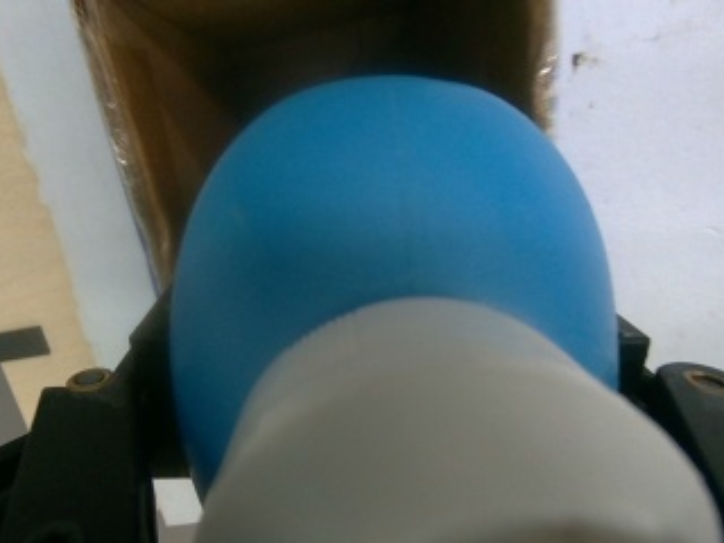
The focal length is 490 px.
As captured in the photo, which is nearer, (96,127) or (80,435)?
(80,435)

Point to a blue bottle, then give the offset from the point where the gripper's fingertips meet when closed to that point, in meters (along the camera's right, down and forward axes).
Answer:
(392,238), offset (0.006, -0.013, -0.033)

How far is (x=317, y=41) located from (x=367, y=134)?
7.48 inches

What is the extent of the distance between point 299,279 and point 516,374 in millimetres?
36

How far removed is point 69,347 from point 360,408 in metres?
0.32

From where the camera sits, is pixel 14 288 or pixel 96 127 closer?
pixel 96 127

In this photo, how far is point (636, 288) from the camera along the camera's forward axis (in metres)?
0.30

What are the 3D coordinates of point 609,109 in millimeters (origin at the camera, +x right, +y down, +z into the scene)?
(131, -86, 273)

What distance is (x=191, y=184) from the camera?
0.481ft

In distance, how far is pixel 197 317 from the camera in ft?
0.29

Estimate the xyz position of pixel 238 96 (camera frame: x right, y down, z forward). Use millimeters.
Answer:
(-65, -92, 252)

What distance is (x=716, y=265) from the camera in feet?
0.99

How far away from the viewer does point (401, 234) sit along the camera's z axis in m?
0.08

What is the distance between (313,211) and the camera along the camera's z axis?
0.269 feet

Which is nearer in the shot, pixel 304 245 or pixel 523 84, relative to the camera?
pixel 304 245

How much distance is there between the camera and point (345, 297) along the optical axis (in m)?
0.08

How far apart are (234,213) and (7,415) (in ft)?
4.13

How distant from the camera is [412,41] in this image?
25.2 cm

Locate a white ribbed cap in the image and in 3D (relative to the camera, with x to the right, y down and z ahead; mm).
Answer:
(460, 442), at (11, 19, 56)
